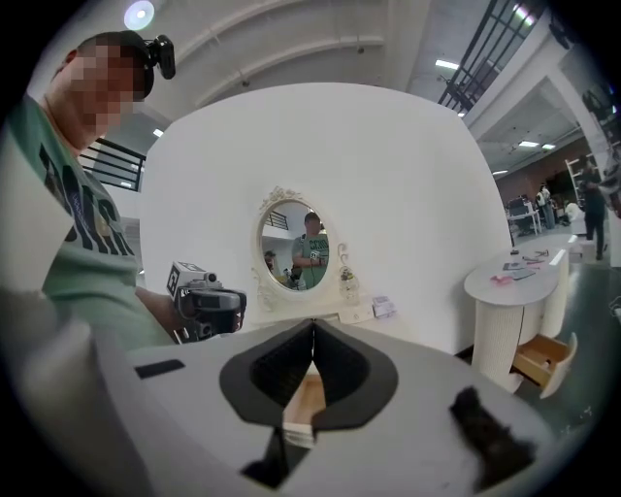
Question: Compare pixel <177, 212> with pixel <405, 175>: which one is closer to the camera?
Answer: pixel <405, 175>

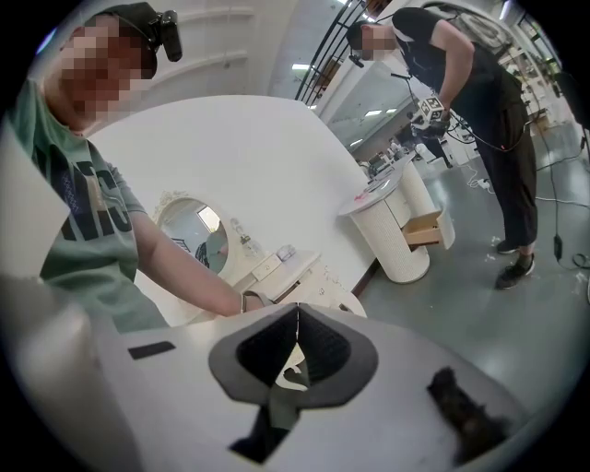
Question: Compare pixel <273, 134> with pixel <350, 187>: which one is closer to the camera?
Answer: pixel <273, 134>

